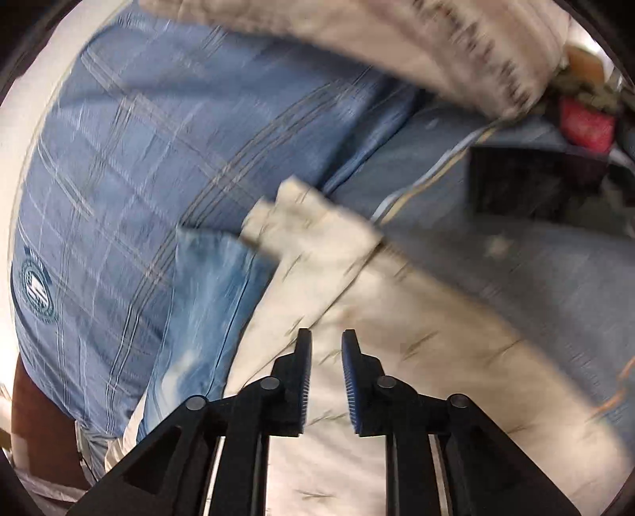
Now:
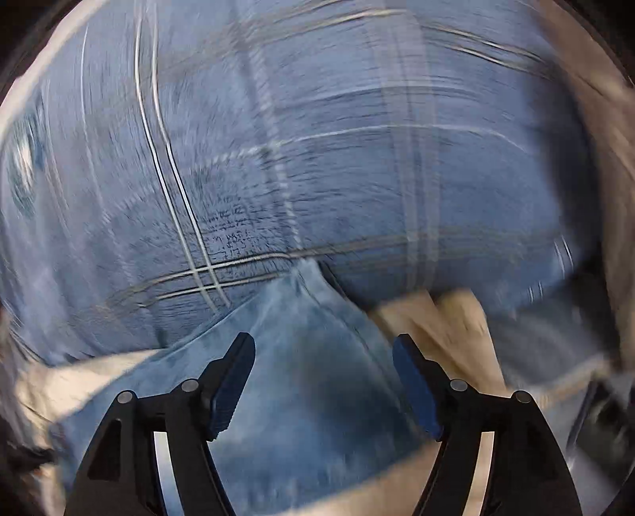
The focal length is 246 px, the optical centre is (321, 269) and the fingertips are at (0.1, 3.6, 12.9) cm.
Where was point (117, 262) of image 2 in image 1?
[115, 301]
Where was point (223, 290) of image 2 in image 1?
[164, 276]
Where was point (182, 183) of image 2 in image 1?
[119, 236]
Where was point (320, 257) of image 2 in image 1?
[184, 223]
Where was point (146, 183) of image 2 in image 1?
[106, 245]
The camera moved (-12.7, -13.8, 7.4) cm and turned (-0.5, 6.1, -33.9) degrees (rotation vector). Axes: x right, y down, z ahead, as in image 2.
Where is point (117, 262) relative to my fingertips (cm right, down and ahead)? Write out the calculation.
In image 1: (115, 301)
Lens distortion: too large to triangulate
Depth by eye ≈ 16.2 cm
Right of the camera ≈ -18.1 cm
Down from the camera ≈ -0.6 cm
Offset = (right, down, depth) − fingertips = (-18.1, -0.6, 16.2) − (0.1, 3.6, 12.9) = (-18.2, -4.2, 3.3) cm
Would closing now pinch that exact spot? no
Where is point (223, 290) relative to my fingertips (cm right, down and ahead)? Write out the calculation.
In image 1: (164, 276)
Lens distortion: too large to triangulate
Depth by eye ≈ 18.2 cm
Right of the camera ≈ -7.7 cm
Down from the camera ≈ 1.6 cm
Offset = (right, down, depth) − fingertips = (-7.7, 1.6, 18.2) − (0.1, 3.6, 12.9) = (-7.8, -2.0, 5.3) cm
Would closing now pinch that exact spot? no
